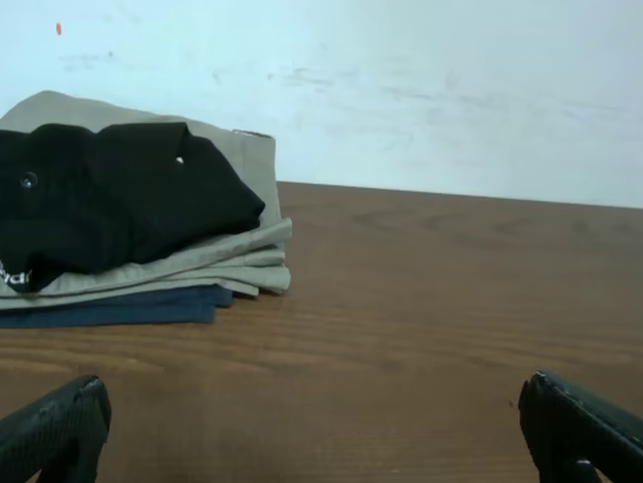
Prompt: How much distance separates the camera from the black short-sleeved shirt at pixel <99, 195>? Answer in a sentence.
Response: Its depth is about 34.1 centimeters.

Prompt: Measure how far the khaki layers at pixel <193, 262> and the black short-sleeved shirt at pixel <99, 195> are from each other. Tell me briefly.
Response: Just about 9.1 centimeters.

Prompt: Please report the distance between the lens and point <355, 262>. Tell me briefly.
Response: Around 46.7 centimeters.

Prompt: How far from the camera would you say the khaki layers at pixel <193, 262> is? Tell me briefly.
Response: Depth: 34.4 centimeters.

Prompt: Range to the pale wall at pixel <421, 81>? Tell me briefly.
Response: Close to 57.0 centimeters.

